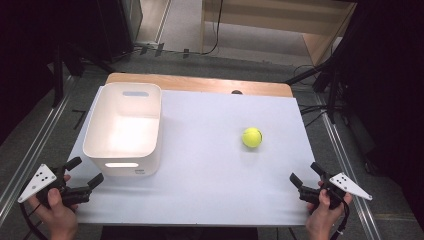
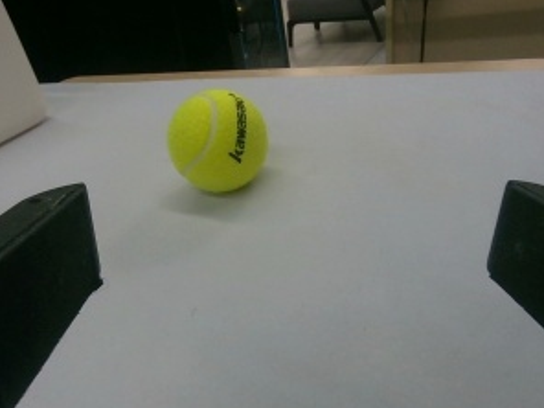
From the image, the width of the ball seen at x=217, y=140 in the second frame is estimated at 62mm.
